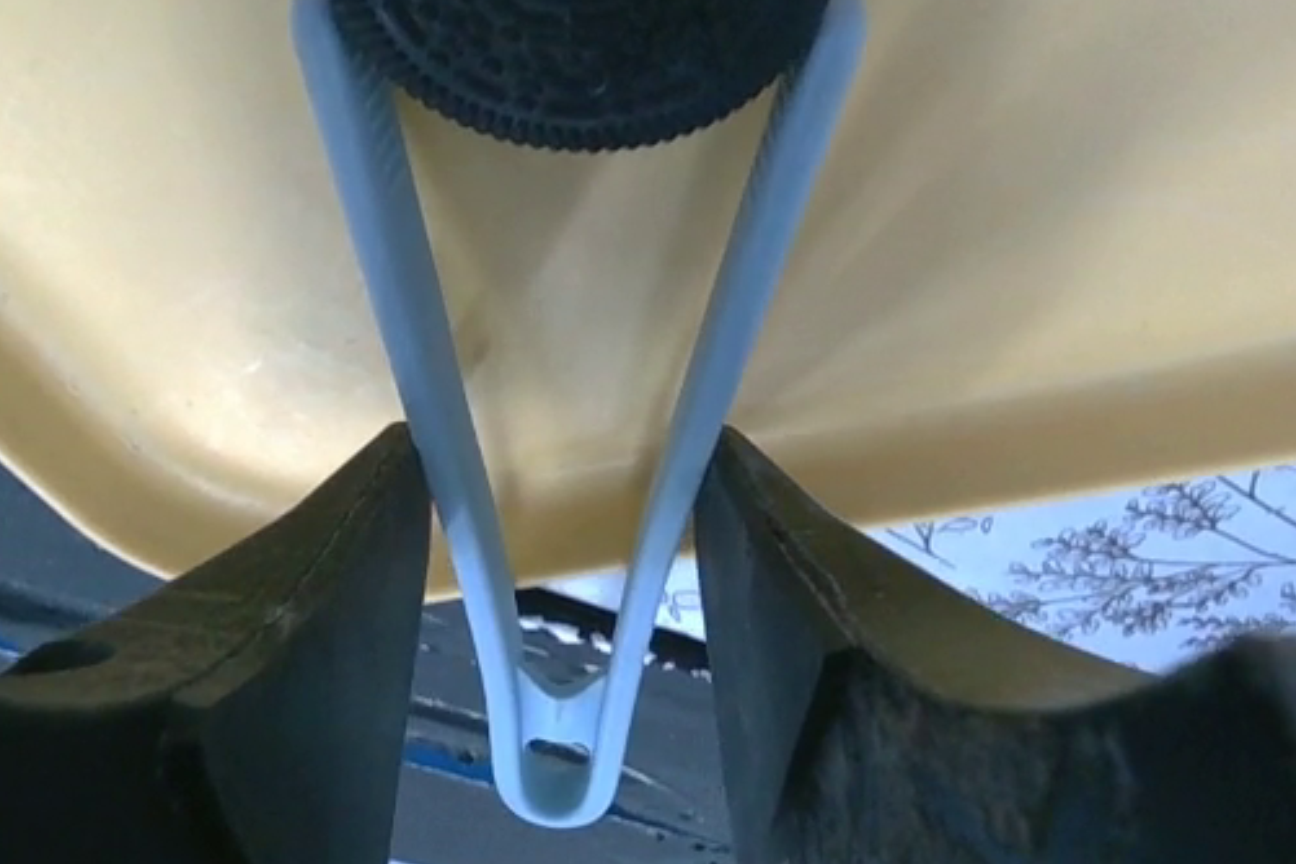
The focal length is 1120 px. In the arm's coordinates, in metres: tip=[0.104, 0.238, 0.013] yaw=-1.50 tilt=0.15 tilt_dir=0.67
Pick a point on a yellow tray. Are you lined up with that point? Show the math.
Yellow tray: pixel (1230, 223)
Spot straight below the gripper: (564, 409)
Offset right in the image ≈ 0.076 m
Offset up in the image ≈ 0.037 m
Image right, in the arm's axes = (cos(yaw), sin(yaw)) = (cos(-1.50), sin(-1.50)) = (0.071, -0.997)
Image up, in the arm's axes = (-sin(yaw), cos(yaw)) = (0.997, 0.071)
Move = offset right × image right + offset up × image up = 0.076 × (0.071, -0.997) + 0.037 × (0.997, 0.071) = (0.042, -0.073) m
New position = tip + move = (0.104, 0.238) + (0.042, -0.073) = (0.146, 0.165) m
Distance to move = √(0.042² + (-0.073)²) = 0.084 m
Lined up (within 0.02 m)? 0.084 ≥ 0.02, so no
